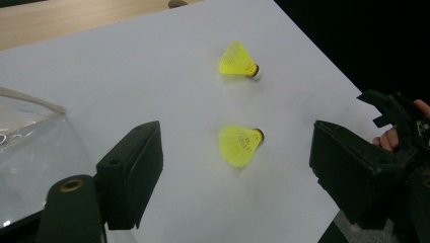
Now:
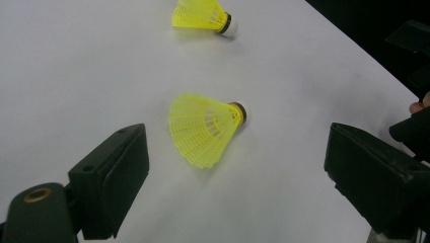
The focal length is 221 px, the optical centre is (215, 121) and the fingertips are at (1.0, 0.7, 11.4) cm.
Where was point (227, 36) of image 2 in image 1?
[255, 79]
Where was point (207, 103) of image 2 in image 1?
[240, 128]
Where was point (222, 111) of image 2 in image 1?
[249, 133]
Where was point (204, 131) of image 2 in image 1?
[237, 144]
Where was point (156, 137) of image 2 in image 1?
[210, 146]
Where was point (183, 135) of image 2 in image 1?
[225, 146]
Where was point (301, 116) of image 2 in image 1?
[301, 138]
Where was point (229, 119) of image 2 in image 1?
[253, 139]
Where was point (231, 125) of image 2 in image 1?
[254, 142]
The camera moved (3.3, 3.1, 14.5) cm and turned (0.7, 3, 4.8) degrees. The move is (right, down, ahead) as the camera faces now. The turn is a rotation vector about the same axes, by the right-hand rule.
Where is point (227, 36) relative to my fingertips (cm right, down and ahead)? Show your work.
In image 1: (255, 79)
Lens distortion: small
Corrected for the turn = (255, 79) rotated by (-0.7, -3, -4.8) degrees = (240, 79)
Shift in y = 79 - 36 = 43 px
Pixels from centre = 79 - 121 = -42 px
Depth = (focal length × move down - pixels from centre × move ahead) / shift = (221 × 3.1 - (-42) × 14.5) / 43 = (685.1 - (-609)) / 43 = 1294.1 / 43 = 30.1 cm
Right of the camera = (x - centre x) × depth / focal length = (227 - 215) × 30.1 / 221 = 1.6 cm
Down from the camera = (y - centre y) × depth / focal length = (36 - 121) × 30.1 / 221 = -11.6 cm
From the fingertips = (right, down, depth) - fingertips = (1.6, -11.6, 30.1) - (1.0, 0.7, 11.4) = (0.6, -12.3, 18.7) cm
Between the fingers? no
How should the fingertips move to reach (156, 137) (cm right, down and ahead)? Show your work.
In image 1: (210, 146)
Lens distortion: small
Corrected for the turn = (210, 146) rotated by (-0.7, -3, -4.8) degrees = (201, 150)
Shift in x = 201 - 156 = 45 px
Pixels from centre = 201 - 215 = -14 px
Depth = (focal length × move right - pixels from centre × move ahead) / shift = (221 × 3.3 - (-14) × 14.5) / 45 = (729.3 - (-203)) / 45 = 932.3 / 45 = 20.7 cm
Right of the camera = (x - centre x) × depth / focal length = (156 - 215) × 20.7 / 221 = -5.5 cm
Down from the camera = (y - centre y) × depth / focal length = (137 - 121) × 20.7 / 221 = 1.5 cm
From the fingertips = (right, down, depth) - fingertips = (-5.5, 1.5, 20.7) - (1.0, 0.7, 11.4) = (-6.5, 0.8, 9.3) cm
Between the fingers? no
